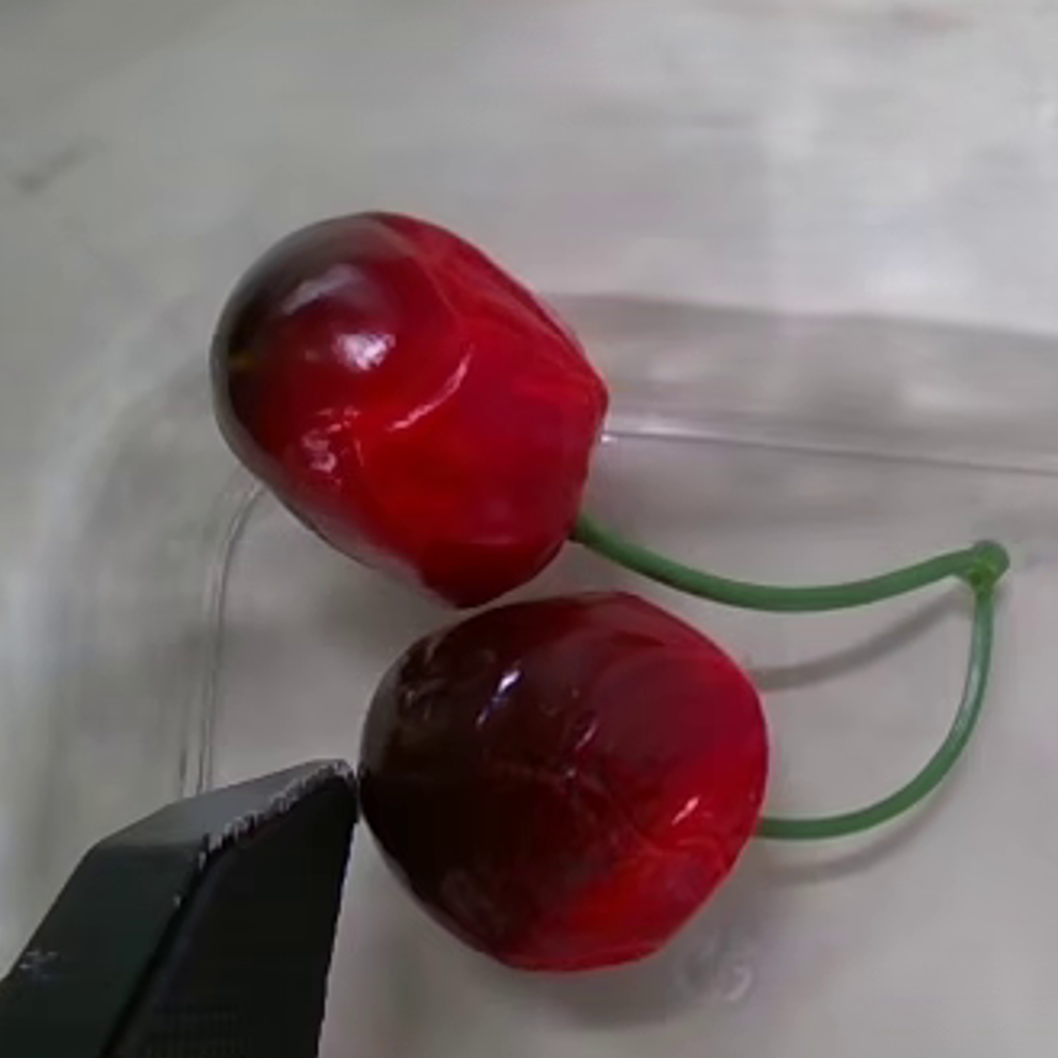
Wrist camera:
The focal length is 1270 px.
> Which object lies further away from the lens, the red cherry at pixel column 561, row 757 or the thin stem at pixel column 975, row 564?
thin stem
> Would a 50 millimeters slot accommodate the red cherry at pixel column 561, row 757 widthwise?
yes
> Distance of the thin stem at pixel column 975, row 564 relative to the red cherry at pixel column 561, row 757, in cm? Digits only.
4.8
